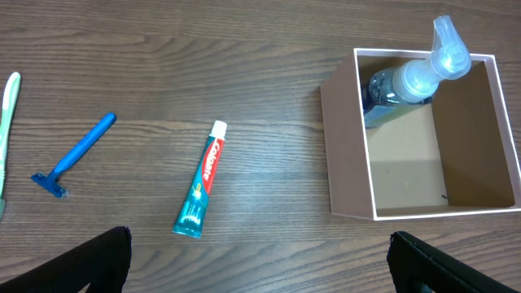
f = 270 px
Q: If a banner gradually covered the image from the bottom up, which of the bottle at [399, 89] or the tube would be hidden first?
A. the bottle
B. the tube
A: B
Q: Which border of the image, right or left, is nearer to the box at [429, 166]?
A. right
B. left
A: A
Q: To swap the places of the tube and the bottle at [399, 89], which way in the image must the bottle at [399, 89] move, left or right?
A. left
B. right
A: A
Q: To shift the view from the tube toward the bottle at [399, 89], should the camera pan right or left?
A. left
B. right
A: B
